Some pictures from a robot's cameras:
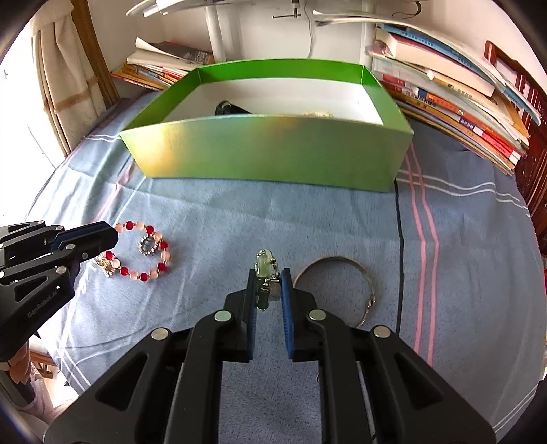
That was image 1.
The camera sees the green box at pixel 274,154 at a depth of 16.9 cm.
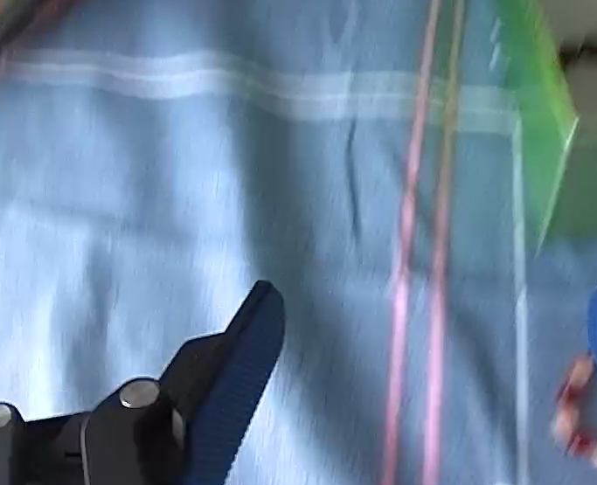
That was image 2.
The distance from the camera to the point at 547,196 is 16.7 cm.
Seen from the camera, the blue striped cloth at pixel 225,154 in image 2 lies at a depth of 24.8 cm.
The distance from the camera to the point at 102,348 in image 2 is 22.4 cm.
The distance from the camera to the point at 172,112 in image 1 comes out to 24.4 cm.
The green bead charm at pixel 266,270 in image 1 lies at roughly 12.0 cm from the camera.
